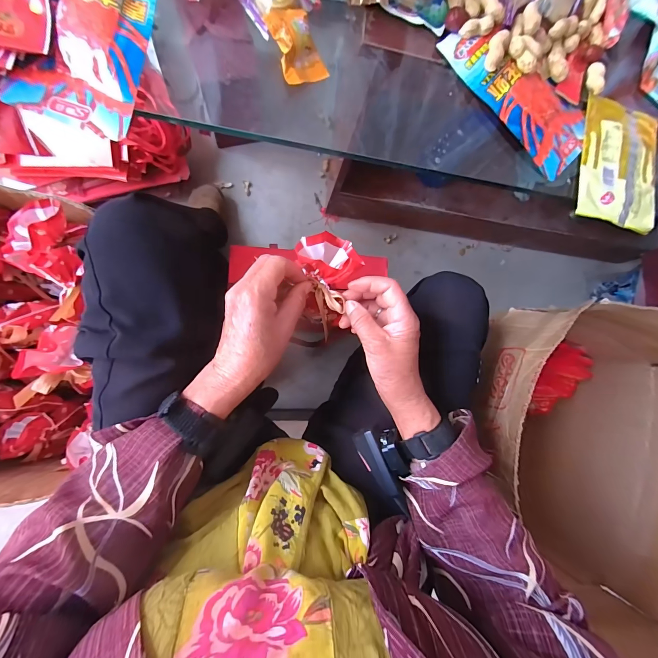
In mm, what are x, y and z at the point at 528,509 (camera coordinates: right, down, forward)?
(447, 404, 685)

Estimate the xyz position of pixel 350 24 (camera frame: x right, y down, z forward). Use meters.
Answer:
(0.023, -0.321, 0.322)

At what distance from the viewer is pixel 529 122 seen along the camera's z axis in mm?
335

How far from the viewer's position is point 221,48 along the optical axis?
2.051 ft

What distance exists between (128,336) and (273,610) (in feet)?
0.762

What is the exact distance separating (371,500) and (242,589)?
0.571ft

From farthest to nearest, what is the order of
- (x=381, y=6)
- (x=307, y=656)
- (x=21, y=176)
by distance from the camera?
1. (x=21, y=176)
2. (x=381, y=6)
3. (x=307, y=656)

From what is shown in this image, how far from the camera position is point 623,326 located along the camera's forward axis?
540 mm

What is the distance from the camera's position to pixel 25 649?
17.8cm

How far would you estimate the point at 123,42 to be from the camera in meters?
0.268

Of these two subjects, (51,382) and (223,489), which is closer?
(223,489)

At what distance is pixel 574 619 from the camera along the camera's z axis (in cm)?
24.6

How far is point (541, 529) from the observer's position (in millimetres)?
647

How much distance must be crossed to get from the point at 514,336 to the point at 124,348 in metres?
0.533

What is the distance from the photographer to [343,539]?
287mm

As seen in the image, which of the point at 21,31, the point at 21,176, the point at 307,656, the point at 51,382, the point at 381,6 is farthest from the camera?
the point at 21,176

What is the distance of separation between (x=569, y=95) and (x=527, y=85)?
62 millimetres

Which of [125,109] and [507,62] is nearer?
[125,109]

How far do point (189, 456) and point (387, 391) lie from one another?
0.624 ft

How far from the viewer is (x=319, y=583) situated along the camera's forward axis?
8.42 inches

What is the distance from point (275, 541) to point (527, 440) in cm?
70.4

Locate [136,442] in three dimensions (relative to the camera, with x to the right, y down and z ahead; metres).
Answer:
(-0.158, 0.094, 0.251)

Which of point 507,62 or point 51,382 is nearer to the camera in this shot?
point 507,62
